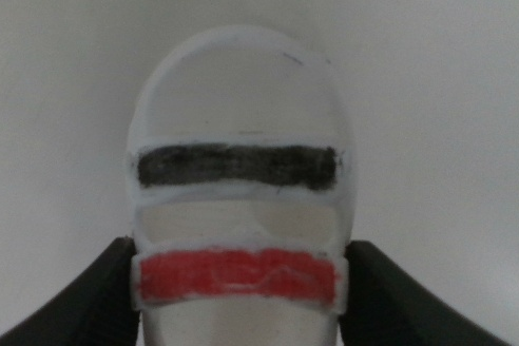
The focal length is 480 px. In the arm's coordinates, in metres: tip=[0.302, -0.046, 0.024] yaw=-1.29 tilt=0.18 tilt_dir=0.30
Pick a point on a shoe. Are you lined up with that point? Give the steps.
Shoe: at (236, 177)
Spot straight below the gripper: (233, 287)
Error right in the picture ≈ 0.000 m
Error up in the picture ≈ 0.031 m
Picture right, in the arm's axes = (cos(yaw), sin(yaw)) = (cos(-1.29), sin(-1.29)) = (0.277, -0.961)
Picture up, in the arm's axes = (-sin(yaw), cos(yaw)) = (0.961, 0.277)
Move = error right · picture right + error up · picture up = 0.000 · (0.277, -0.961) + 0.031 · (0.961, 0.277) = (0.030, 0.009) m
Goal = tip + move = (0.302, -0.046) + (0.030, 0.009) = (0.332, -0.037) m
Distance to move = √(0.030² + 0.009²) = 0.031 m
Lined up (within 0.02 m)? 0.031 ≥ 0.02, so no
